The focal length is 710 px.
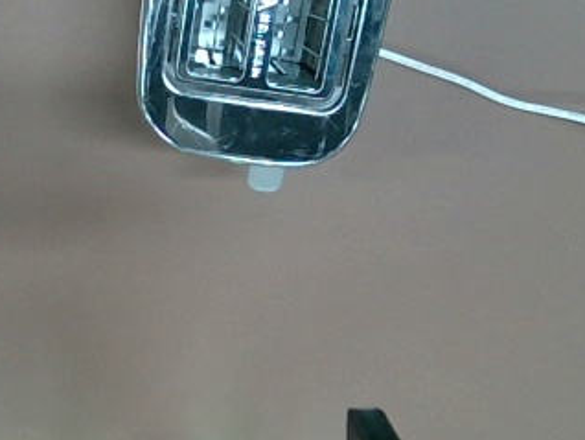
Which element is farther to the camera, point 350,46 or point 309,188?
point 309,188

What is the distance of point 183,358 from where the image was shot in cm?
71.7

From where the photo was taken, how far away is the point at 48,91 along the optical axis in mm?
610

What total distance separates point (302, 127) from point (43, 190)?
11.57 inches

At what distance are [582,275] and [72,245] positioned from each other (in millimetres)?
494

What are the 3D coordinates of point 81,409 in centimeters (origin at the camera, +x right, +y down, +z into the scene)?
(-21.6, 19.4, 72.1)

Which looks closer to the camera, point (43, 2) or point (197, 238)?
point (43, 2)

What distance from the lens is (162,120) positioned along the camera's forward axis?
457mm

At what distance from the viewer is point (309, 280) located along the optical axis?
70.7 cm

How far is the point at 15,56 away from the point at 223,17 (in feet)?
0.677

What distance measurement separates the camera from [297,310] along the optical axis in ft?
2.346

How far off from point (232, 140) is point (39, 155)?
251mm

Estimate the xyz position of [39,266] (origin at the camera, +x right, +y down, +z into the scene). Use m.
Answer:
(-0.243, 0.045, 0.664)

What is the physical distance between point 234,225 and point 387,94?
0.184 m

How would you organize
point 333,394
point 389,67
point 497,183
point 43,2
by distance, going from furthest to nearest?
point 333,394, point 497,183, point 389,67, point 43,2

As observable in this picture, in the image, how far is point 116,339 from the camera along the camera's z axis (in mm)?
700

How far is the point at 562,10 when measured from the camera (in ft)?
2.140

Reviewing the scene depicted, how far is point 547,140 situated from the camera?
2.268ft

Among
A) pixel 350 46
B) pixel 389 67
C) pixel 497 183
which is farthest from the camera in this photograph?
pixel 497 183

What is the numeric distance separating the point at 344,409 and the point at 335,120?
1.271 ft

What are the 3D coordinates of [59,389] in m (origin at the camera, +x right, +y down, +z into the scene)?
(-0.236, 0.172, 0.710)

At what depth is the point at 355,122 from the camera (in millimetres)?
478
